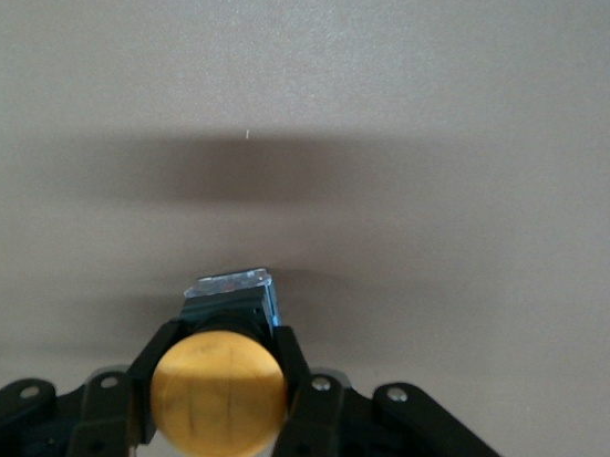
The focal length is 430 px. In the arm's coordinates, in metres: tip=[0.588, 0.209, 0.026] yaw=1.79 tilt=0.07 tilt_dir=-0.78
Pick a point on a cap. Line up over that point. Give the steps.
Cap: at (219, 391)
Spot straight below the gripper: (230, 349)
Offset right in the image ≈ 0.002 m
Offset up in the image ≈ 0.012 m, ignoring height (the point only appears below the landing spot because of the viewpoint)
Image right, in the arm's axes = (cos(yaw), sin(yaw)) = (cos(1.79), sin(1.79)) = (-0.217, 0.976)
Image up, in the arm's axes = (-sin(yaw), cos(yaw)) = (-0.976, -0.217)
Move = offset right * image right + offset up * image up = 0.002 * (-0.217, 0.976) + 0.012 * (-0.976, -0.217) = (-0.012, -0.001) m
New position = tip + move = (0.588, 0.209) + (-0.012, -0.001) = (0.576, 0.208) m
Length of the move = sqrt((-0.012)^2 + (-0.001)^2) = 0.012 m
Lined up to begin with (within 0.02 m)? 0.012 < 0.02, so yes
